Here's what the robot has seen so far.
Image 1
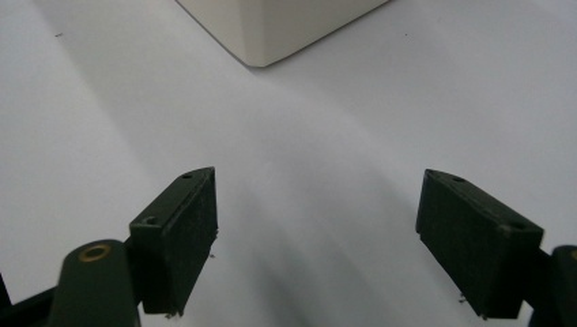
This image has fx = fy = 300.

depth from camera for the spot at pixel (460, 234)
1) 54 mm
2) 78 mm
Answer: 2
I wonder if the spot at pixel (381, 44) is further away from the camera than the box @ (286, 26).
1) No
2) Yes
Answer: 2
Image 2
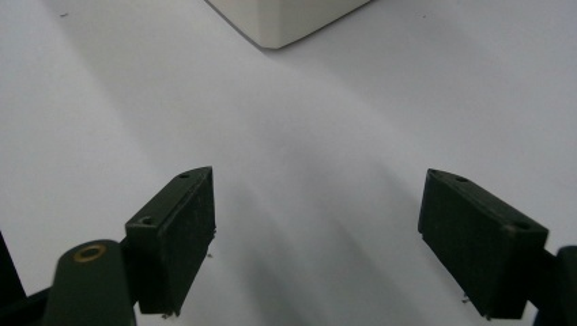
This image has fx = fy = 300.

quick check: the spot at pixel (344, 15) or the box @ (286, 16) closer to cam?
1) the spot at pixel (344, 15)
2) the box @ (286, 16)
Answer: 2
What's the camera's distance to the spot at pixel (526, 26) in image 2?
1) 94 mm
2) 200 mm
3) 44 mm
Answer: 2
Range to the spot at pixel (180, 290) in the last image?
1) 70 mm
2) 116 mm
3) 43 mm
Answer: 1
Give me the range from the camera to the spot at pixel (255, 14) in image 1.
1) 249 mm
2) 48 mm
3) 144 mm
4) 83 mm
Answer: 3
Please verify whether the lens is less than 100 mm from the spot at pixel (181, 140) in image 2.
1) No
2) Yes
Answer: 1
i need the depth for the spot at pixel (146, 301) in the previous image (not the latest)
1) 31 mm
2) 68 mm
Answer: 2
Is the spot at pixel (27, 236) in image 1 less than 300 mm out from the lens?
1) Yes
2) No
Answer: 1
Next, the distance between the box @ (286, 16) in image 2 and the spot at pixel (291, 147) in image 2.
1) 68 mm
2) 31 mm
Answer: 1
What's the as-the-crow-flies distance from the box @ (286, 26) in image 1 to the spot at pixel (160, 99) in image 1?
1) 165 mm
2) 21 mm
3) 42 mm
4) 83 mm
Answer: 4
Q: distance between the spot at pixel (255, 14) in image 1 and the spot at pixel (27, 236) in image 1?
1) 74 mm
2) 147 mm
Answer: 2
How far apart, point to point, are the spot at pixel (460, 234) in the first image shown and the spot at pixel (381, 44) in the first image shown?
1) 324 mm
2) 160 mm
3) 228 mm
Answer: 2
